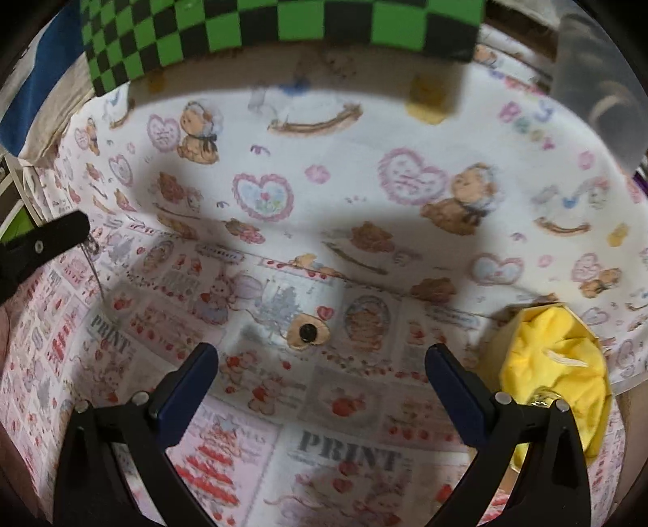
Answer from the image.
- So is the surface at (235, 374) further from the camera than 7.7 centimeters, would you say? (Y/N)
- Y.
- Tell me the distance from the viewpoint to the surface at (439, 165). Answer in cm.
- Approx. 8.3 centimeters.
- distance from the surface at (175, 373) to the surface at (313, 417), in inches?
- Approx. 2.9 inches.
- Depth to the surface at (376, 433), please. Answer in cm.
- Approx. 10.8 centimeters.
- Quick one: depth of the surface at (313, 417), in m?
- Approx. 0.114 meters.
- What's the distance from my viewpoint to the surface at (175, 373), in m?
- Approx. 0.076 meters.
